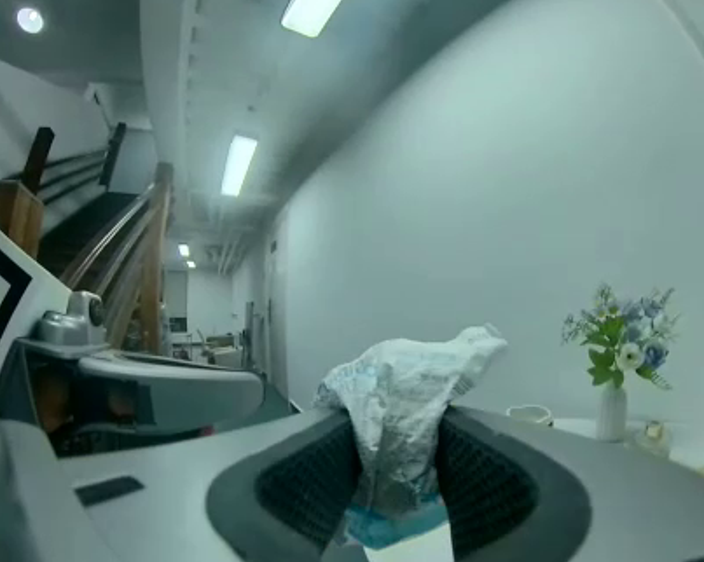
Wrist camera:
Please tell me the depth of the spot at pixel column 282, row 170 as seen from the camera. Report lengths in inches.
109.9 inches
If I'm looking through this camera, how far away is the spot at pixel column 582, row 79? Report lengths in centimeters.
44.3 centimeters
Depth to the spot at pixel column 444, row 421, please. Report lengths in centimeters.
8.5 centimeters
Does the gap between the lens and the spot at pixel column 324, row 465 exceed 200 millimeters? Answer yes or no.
No
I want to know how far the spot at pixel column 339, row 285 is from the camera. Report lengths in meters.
1.629 meters
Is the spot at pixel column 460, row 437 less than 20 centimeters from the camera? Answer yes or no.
Yes
